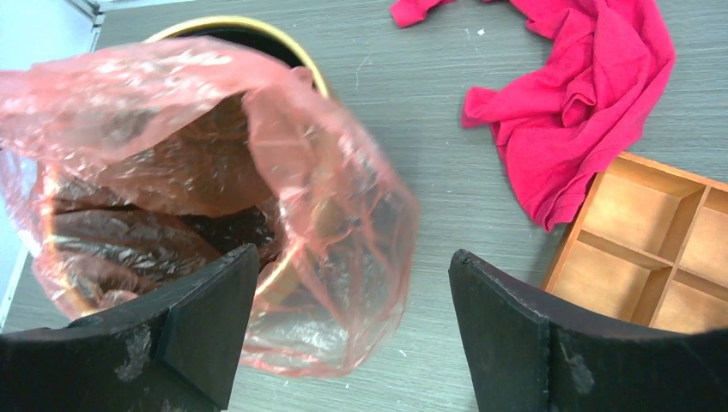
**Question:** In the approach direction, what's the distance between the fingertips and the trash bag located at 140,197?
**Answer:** ~4.0 inches

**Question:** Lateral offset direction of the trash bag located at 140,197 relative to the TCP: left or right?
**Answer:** Left

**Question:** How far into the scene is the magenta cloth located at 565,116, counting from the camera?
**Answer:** ~16.1 inches

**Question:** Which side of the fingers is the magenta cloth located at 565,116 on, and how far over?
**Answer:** 9.1 inches to the right

